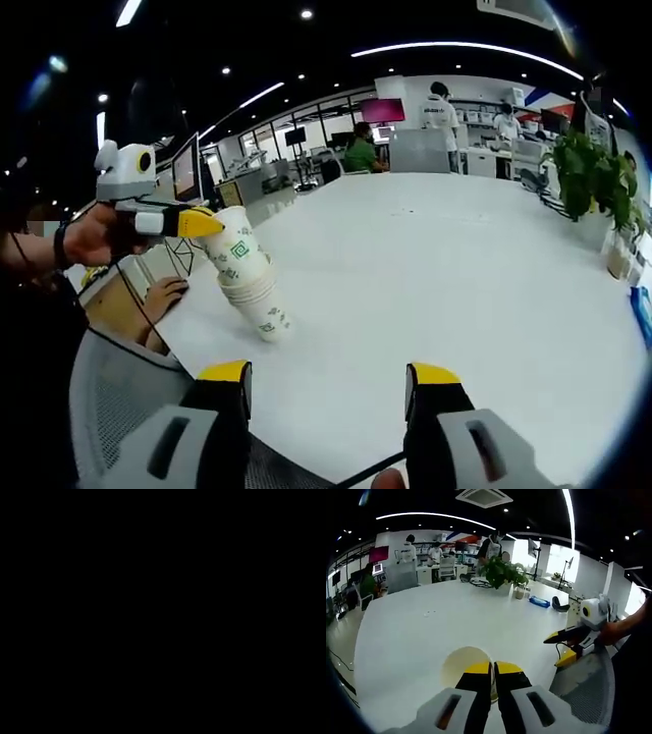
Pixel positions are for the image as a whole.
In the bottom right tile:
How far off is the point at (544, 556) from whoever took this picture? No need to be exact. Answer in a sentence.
The distance between the camera and the point at (544, 556) comes out to 4.9 meters.
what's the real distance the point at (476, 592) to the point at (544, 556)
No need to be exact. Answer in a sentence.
distance from the point at (476, 592) to the point at (544, 556) is roughly 5.8 meters
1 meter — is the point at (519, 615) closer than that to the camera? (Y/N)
Y
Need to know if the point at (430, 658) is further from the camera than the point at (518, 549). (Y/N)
N
